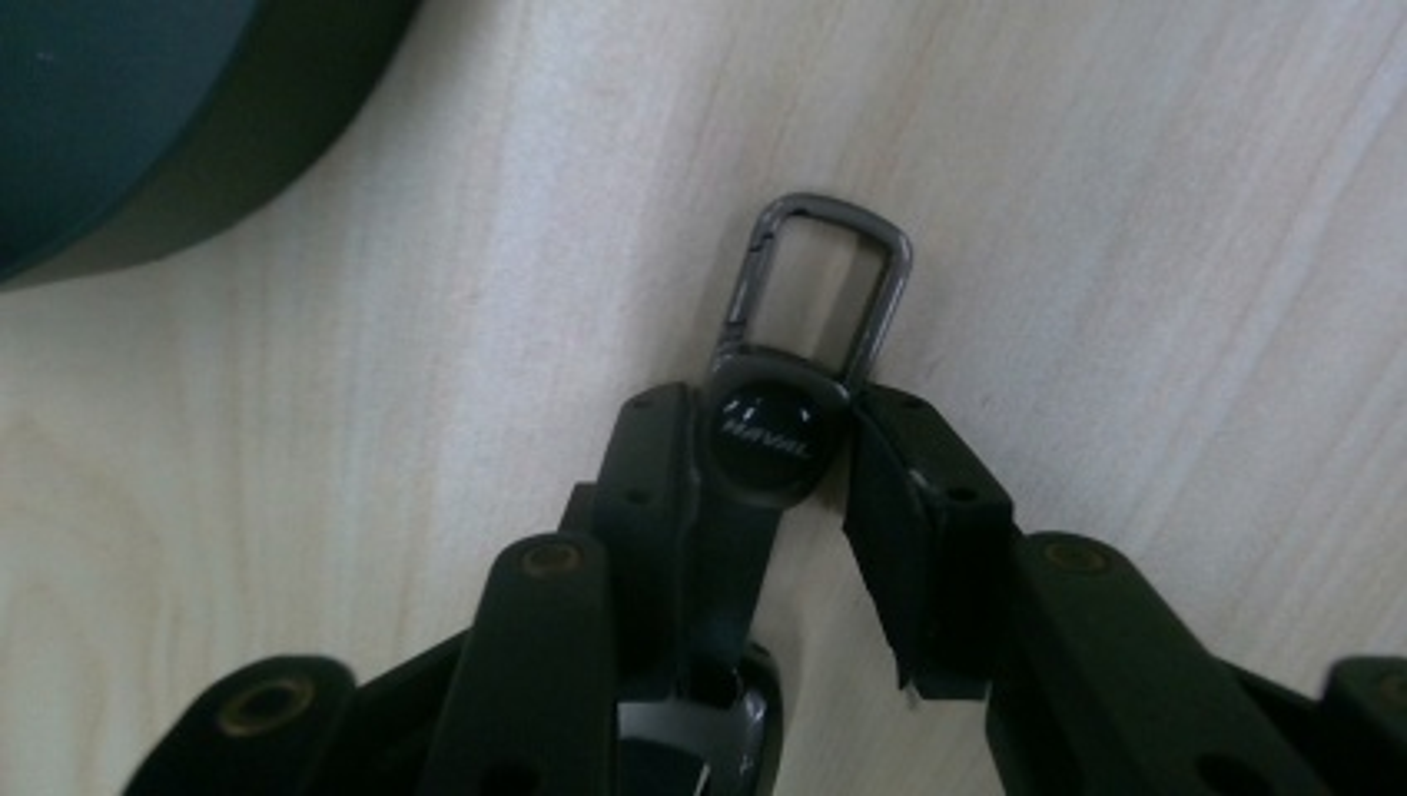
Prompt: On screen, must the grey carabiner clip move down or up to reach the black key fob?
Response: down

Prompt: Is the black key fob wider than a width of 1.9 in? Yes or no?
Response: No.

